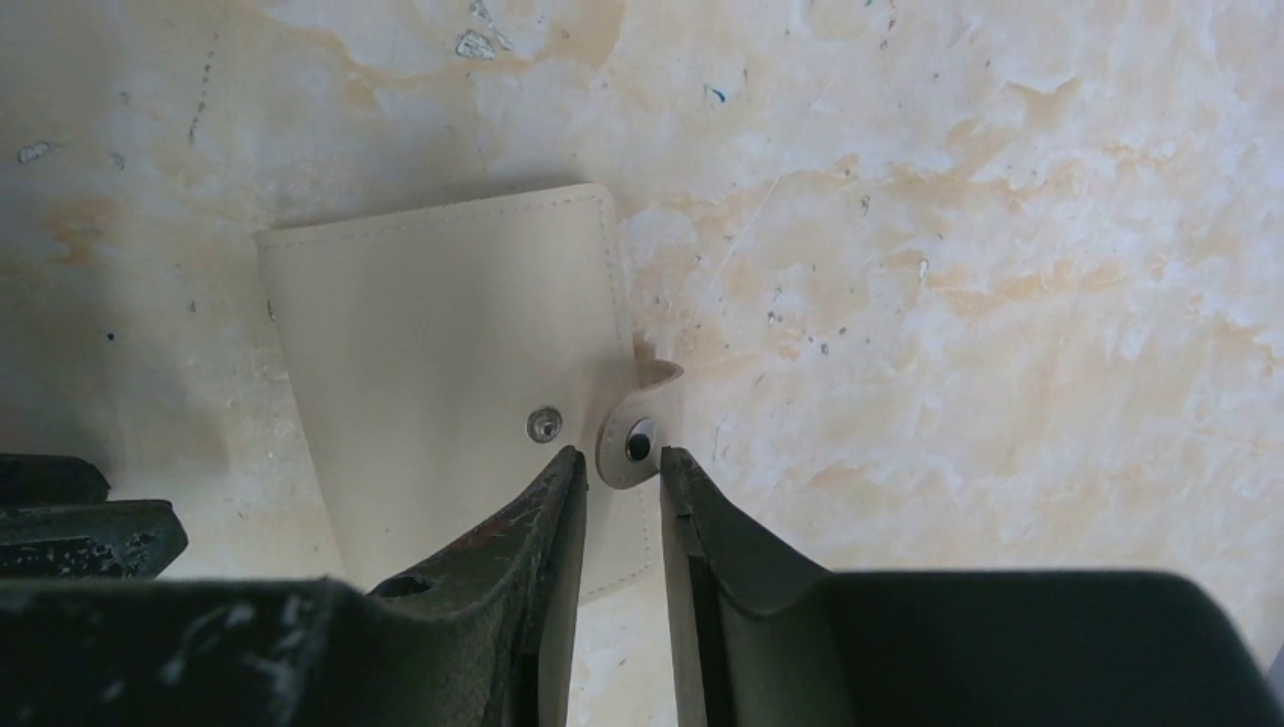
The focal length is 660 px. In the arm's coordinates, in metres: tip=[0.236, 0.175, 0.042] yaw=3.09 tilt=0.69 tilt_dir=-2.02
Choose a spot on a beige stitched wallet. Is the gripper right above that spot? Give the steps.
Beige stitched wallet: at (451, 314)
Spot straight below the gripper: (624, 457)
Offset right in the picture ≈ -0.036 m
Offset up in the picture ≈ 0.032 m
Picture right, in the arm's axes = (cos(yaw), sin(yaw)) = (cos(3.09), sin(3.09)) = (-0.999, 0.052)
Picture up, in the arm's axes = (-sin(yaw), cos(yaw)) = (-0.052, -0.999)
Move = offset right × picture right + offset up × picture up = -0.036 × (-0.999, 0.052) + 0.032 × (-0.052, -0.999) = (0.034, -0.034) m
Target = tip + move = (0.236, 0.175) + (0.034, -0.034) = (0.270, 0.141) m
Length of the move = √(0.034² + (-0.034)²) = 0.048 m
Lined up (within 0.02 m)? 0.048 ≥ 0.02, so no
